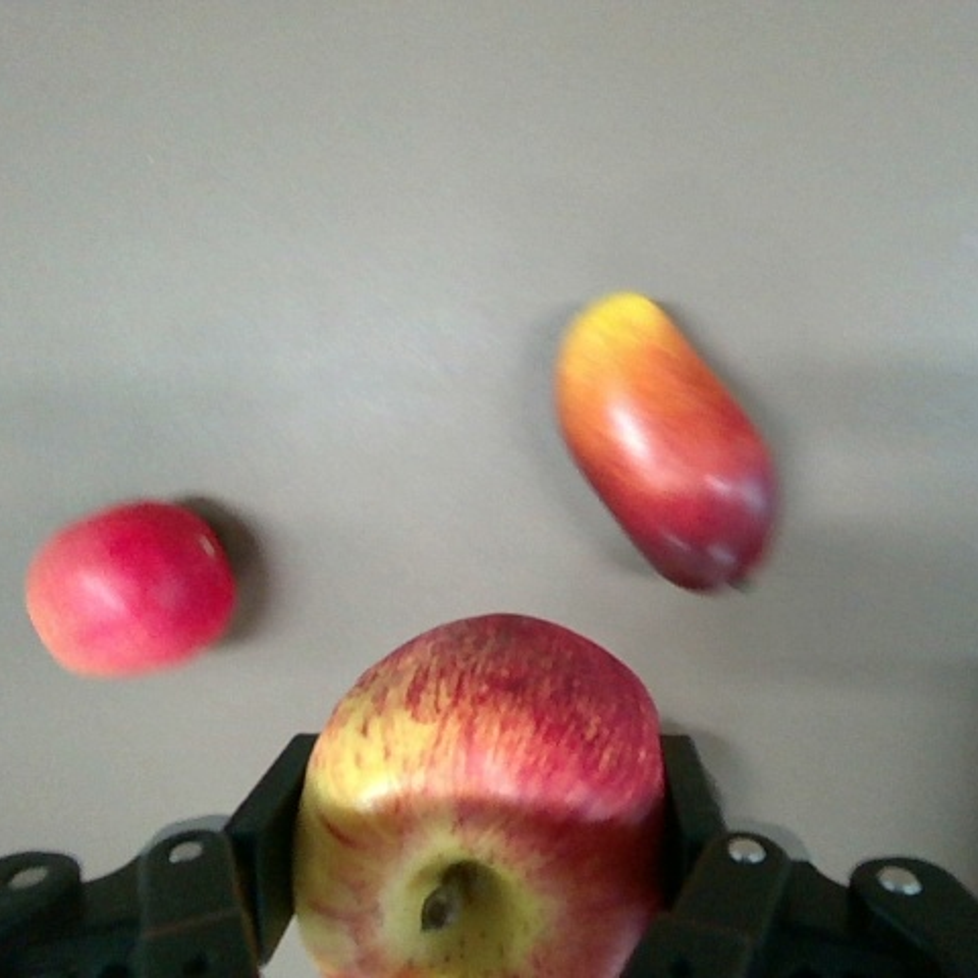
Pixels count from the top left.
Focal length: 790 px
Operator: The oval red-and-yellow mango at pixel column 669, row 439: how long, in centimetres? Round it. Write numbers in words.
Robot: Twelve centimetres.
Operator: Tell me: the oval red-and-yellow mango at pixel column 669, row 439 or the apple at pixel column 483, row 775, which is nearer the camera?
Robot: The apple.
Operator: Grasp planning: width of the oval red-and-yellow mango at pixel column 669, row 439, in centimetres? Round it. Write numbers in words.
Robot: Six centimetres.
